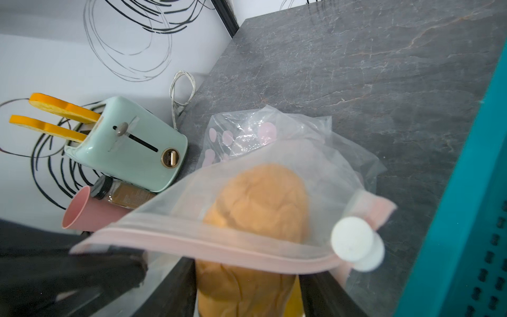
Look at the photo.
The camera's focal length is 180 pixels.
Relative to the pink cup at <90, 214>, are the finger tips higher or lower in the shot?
Lower
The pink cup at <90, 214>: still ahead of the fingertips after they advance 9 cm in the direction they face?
Yes
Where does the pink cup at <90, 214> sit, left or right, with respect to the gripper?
left
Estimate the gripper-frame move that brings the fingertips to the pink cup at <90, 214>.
Left: 29.7 cm; down: 14.7 cm; forward: 18.6 cm
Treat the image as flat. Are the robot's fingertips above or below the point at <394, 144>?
Below
